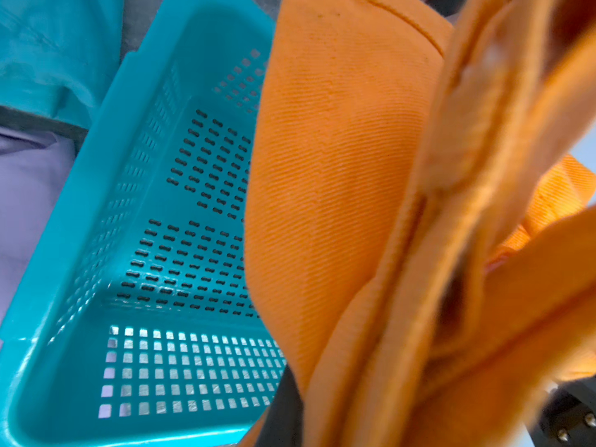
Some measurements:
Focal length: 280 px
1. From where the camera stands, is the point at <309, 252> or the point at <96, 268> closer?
Closer: the point at <309, 252>
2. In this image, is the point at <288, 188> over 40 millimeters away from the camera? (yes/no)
yes
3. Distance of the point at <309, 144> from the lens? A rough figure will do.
It's roughly 83 millimeters from the lens.
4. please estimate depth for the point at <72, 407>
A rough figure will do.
Approximately 184 millimeters.
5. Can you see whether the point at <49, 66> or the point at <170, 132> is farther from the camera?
The point at <170, 132> is further away.
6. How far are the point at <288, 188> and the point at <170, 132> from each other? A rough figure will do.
Looks like 212 millimeters.
